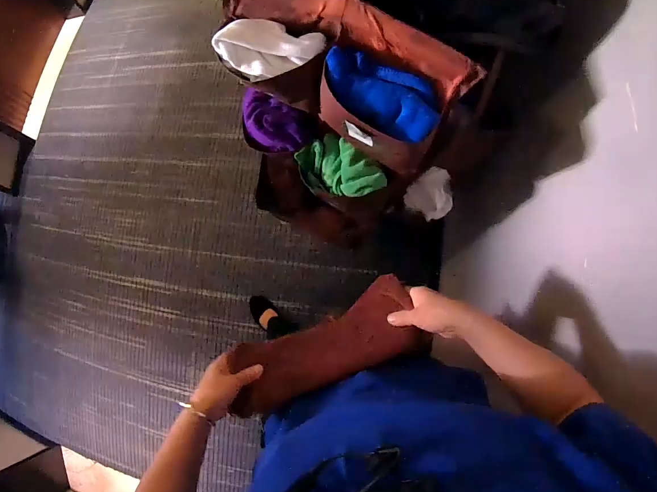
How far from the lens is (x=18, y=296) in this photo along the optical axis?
115.3 centimetres

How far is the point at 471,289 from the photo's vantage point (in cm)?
90.2

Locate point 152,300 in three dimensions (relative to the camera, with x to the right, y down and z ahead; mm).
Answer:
(-685, 226, 1246)

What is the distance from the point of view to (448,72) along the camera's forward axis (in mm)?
390

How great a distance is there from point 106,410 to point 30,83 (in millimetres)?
1752

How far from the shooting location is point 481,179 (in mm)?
735

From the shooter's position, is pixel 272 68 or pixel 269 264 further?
pixel 269 264

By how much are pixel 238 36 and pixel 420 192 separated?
52.9cm

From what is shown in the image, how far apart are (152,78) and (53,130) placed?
0.609 meters

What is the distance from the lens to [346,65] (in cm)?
40.1

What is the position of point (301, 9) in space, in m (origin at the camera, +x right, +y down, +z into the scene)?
(-0.028, -0.305, 0.378)

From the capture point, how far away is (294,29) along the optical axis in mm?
424

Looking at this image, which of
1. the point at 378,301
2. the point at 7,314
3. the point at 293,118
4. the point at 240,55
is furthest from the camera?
the point at 7,314

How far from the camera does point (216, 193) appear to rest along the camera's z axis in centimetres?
131.5

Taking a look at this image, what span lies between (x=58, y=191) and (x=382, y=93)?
1585 mm

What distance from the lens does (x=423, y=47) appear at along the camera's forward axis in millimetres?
372

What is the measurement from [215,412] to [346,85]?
447 millimetres

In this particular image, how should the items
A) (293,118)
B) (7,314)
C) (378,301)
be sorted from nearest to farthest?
(378,301), (293,118), (7,314)

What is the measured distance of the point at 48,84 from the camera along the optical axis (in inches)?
51.18

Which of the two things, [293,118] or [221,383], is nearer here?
[221,383]

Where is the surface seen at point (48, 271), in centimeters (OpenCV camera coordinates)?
(-124.0, 14.5, 119.9)

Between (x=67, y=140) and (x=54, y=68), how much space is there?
0.533 meters
